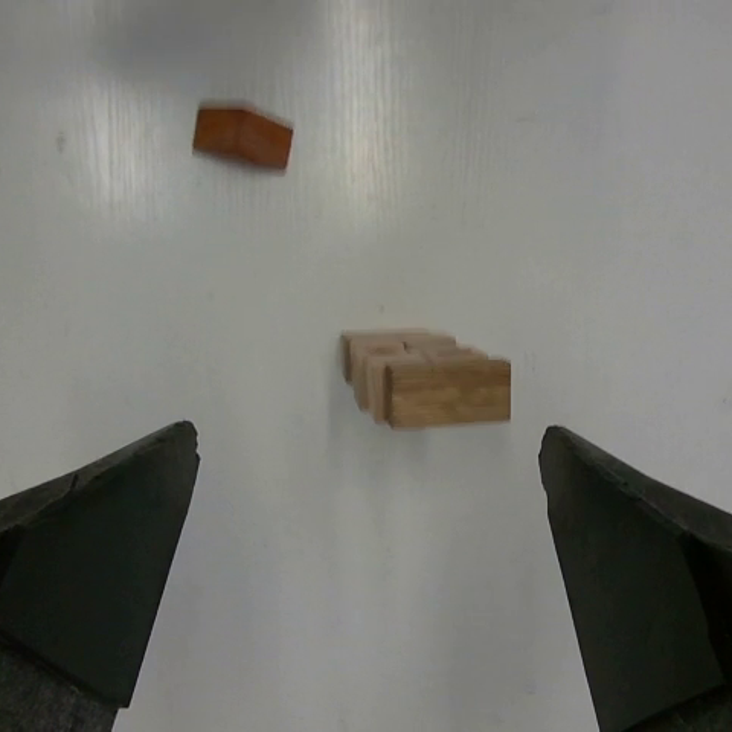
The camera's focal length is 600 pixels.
The side-to-side move that centers the gripper on the reddish-brown block at <246, 136> is 8.2 cm left.
In the photo, the darker brown wooden cuboid at <415, 380> is found to the right of the gripper.
